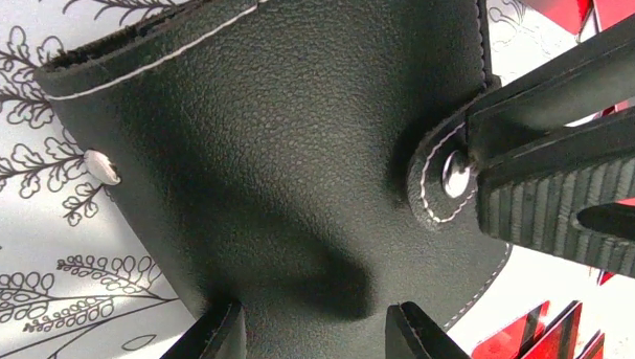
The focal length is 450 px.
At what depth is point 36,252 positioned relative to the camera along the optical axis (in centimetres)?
7.5

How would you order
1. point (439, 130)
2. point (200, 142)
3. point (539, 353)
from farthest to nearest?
point (539, 353) → point (439, 130) → point (200, 142)

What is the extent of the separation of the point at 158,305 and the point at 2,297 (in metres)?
0.03

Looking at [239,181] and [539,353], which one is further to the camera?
[539,353]

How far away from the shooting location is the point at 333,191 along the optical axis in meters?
0.09

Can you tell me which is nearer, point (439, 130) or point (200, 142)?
point (200, 142)

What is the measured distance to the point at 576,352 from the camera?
25.7 cm

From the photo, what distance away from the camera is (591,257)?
0.08 metres

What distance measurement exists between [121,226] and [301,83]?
4.2 centimetres

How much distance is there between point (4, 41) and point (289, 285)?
0.06m

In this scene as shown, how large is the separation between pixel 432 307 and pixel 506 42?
7.5cm

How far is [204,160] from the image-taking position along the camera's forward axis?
7.0 cm

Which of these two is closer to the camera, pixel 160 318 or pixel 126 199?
pixel 126 199

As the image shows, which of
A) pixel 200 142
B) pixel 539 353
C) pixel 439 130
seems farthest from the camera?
pixel 539 353

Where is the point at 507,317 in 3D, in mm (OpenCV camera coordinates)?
(78, 57, 189)

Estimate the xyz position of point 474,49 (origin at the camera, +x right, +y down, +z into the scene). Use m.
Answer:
(0.032, -0.027, 0.092)

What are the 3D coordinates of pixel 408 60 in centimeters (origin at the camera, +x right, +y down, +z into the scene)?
(1.7, -2.2, 8.3)

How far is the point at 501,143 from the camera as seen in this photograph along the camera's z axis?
0.293 ft

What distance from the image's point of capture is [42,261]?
0.249 feet

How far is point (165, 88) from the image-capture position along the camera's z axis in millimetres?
63

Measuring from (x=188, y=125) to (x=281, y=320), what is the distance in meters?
0.05

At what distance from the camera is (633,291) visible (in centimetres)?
27.5

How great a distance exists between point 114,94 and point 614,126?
72 mm
